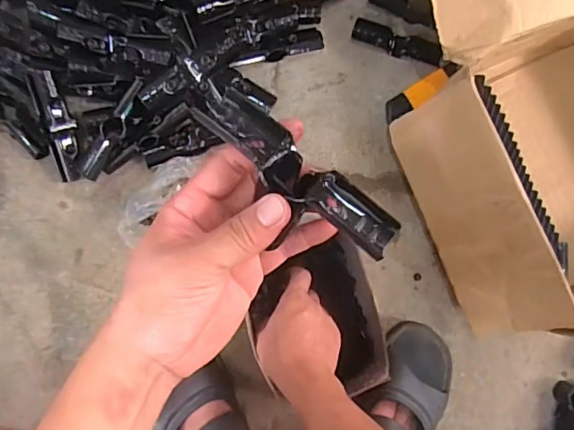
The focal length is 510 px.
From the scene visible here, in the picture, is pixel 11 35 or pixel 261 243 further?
pixel 11 35

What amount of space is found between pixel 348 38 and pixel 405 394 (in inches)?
18.90

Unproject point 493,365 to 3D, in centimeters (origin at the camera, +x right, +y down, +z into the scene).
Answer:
(27.3, 19.9, 68.1)

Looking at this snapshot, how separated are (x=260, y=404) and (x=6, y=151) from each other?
44.9 cm

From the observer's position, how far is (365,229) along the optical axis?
29.8 cm

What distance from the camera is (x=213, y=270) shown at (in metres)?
0.278

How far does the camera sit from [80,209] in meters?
0.641

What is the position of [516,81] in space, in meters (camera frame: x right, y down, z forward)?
(0.325, -0.190, 0.730)

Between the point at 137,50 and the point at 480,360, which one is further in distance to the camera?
the point at 480,360

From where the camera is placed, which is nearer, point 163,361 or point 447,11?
point 163,361

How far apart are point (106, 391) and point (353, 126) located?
1.687 ft

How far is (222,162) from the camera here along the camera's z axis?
1.020 feet

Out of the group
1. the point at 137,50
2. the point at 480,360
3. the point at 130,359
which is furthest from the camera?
the point at 480,360

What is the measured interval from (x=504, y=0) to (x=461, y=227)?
273 mm

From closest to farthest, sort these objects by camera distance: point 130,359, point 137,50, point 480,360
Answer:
point 130,359 < point 137,50 < point 480,360

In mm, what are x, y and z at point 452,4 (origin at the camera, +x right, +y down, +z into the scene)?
(197, -251, 613)

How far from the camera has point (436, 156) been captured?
63.3 centimetres

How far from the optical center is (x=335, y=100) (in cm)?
70.7

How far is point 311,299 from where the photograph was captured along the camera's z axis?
1.876 ft

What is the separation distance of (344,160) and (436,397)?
32.3 centimetres

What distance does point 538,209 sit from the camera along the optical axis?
2.245 feet

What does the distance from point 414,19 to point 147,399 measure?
649 millimetres

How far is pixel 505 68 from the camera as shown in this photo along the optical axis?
0.729 m
